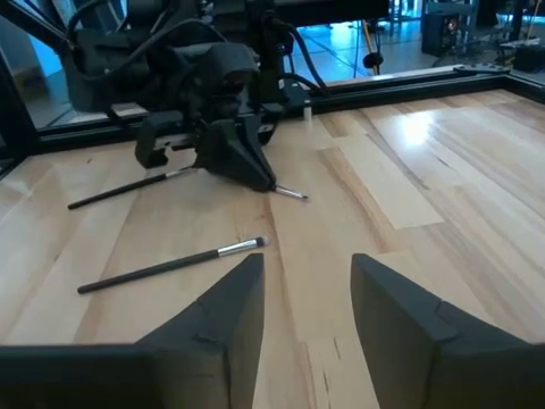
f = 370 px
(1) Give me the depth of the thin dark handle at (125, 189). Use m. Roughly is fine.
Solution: About 0.40 m.
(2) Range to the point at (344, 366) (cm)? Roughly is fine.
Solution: About 20 cm.
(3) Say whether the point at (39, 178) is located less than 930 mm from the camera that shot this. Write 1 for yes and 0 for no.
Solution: 1
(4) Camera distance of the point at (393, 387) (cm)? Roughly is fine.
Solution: About 8 cm.
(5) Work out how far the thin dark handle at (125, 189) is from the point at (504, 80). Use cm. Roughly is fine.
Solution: About 56 cm.
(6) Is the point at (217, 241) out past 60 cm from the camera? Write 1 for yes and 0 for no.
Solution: 0
